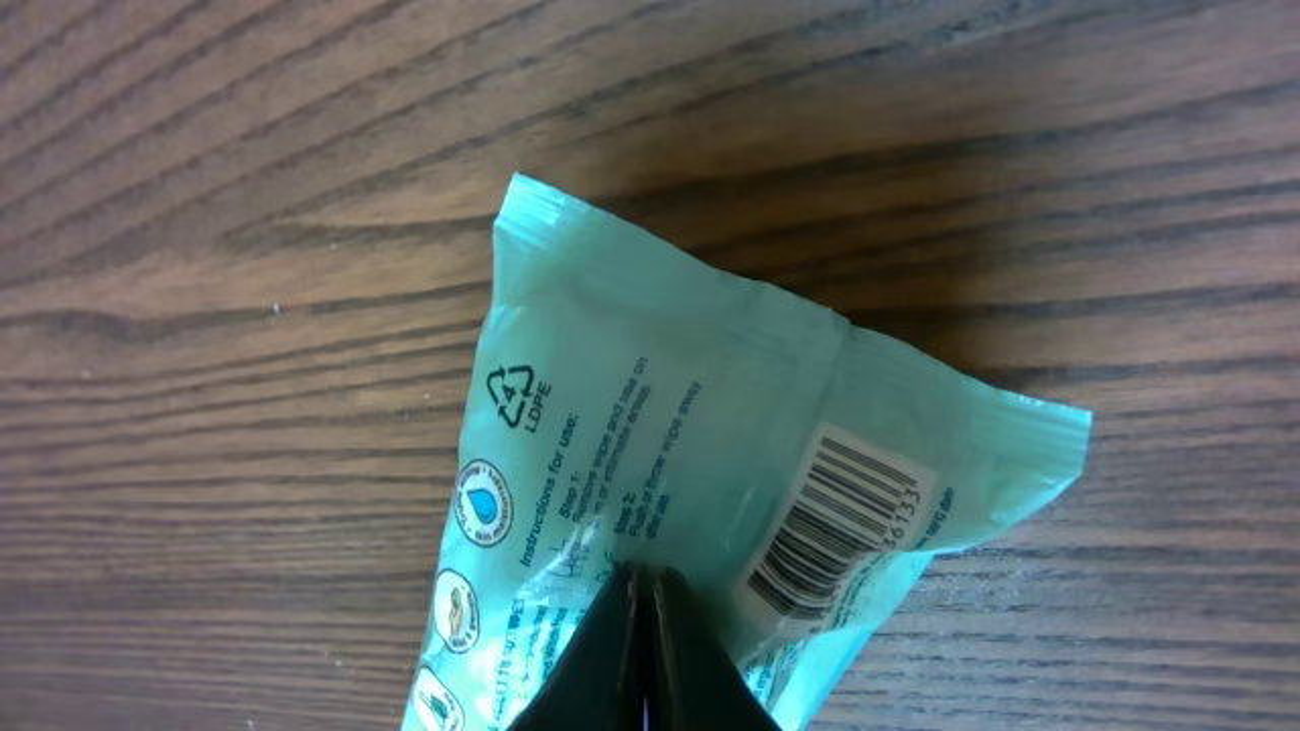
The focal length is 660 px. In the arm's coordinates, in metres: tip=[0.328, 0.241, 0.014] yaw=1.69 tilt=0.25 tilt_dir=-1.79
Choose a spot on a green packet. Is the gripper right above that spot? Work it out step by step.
Green packet: pixel (711, 435)
Going straight down, the gripper lands at: (674, 517)
Gap right in the picture ~ 0.008 m
Gap up in the picture ~ 0.024 m
Picture right, in the arm's axes = (cos(yaw), sin(yaw)) = (cos(1.69), sin(1.69)) = (-0.119, 0.993)
Picture up, in the arm's axes = (-sin(yaw), cos(yaw)) = (-0.993, -0.119)
Move = gap right * picture right + gap up * picture up = 0.008 * (-0.119, 0.993) + 0.024 * (-0.993, -0.119) = (-0.025, 0.005) m
New position = tip + move = (0.328, 0.241) + (-0.025, 0.005) = (0.303, 0.246) m
Length of the move = sqrt((-0.025)**2 + 0.005**2) = 0.025 m
Lined up (within 0.02 m)? 0.025 >= 0.02, so no
